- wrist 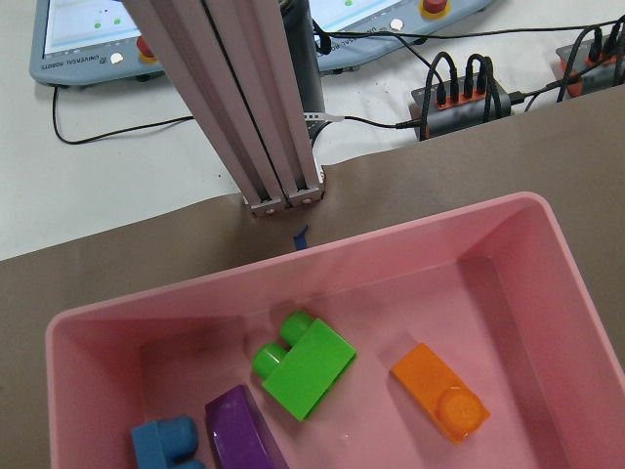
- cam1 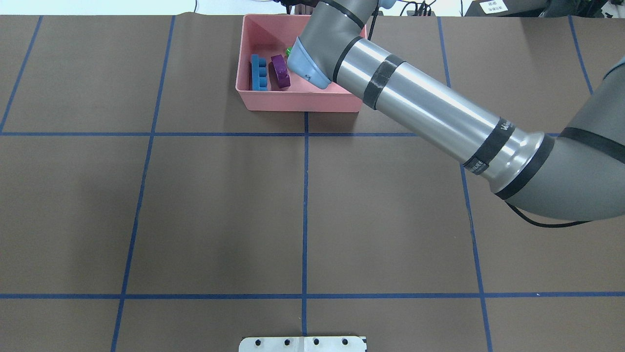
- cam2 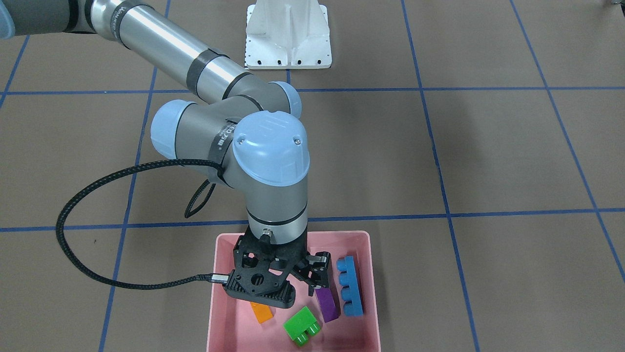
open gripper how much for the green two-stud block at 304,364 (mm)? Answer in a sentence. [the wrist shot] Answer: Measured across, the green two-stud block at 304,364 comes to 66 mm.
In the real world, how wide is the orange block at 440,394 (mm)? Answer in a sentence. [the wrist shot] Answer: The estimated width of the orange block at 440,394 is 32 mm.
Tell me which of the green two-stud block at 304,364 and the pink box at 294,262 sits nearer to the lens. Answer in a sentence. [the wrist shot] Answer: When the green two-stud block at 304,364 and the pink box at 294,262 are compared by distance to the camera, the closer is the pink box.
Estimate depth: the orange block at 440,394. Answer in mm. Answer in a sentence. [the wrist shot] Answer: The distance between the lens and the orange block at 440,394 is 307 mm.
